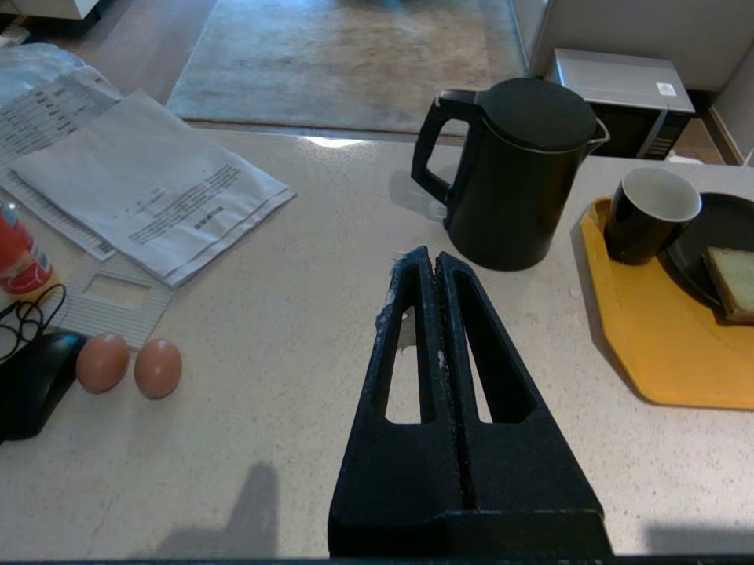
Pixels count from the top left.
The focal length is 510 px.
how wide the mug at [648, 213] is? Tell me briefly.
Best guess: 12.0 centimeters.

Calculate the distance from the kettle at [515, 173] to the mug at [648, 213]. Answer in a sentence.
That's roughly 17.8 centimeters.

